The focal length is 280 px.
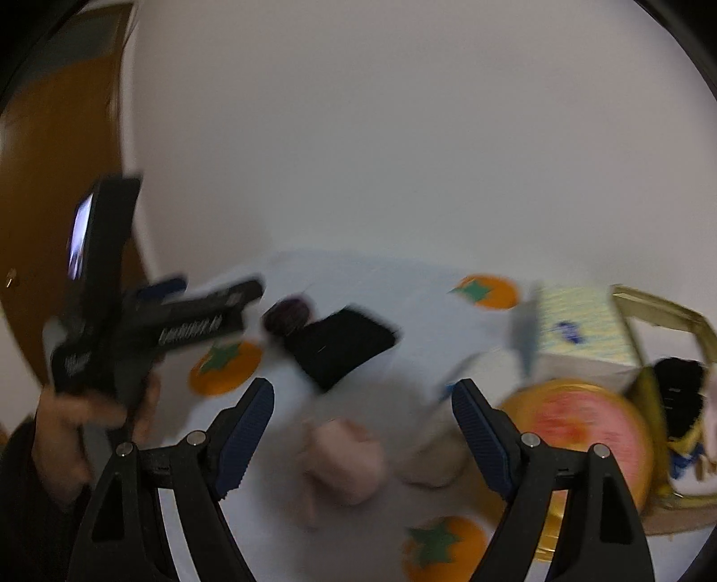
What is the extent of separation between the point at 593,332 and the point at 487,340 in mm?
109

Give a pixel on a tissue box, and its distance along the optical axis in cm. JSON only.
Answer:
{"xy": [578, 336], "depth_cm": 15.5}

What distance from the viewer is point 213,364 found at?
24.6 cm

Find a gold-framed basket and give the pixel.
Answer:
[667,322]

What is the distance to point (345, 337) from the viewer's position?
245 millimetres

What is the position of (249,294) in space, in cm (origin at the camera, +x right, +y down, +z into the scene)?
(-7.2, -1.0, 17.9)

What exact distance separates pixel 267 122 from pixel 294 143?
8.4 cm

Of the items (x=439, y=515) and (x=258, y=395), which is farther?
(x=439, y=515)

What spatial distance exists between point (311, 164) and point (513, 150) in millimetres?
321

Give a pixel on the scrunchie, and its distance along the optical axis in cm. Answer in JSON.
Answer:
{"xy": [288, 314], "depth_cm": 26.1}

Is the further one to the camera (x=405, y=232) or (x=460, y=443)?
(x=405, y=232)

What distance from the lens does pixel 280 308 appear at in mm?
268

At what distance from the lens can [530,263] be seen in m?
0.332

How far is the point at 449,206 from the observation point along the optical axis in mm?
357

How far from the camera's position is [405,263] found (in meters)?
0.425

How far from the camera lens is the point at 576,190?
24.7 cm

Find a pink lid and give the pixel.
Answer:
(582,439)

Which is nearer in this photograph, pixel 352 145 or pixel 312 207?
pixel 352 145

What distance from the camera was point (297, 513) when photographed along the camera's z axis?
125mm

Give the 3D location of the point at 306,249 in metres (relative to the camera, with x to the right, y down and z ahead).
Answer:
(-0.095, -0.115, 0.520)

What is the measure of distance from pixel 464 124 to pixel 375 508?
41.0 centimetres
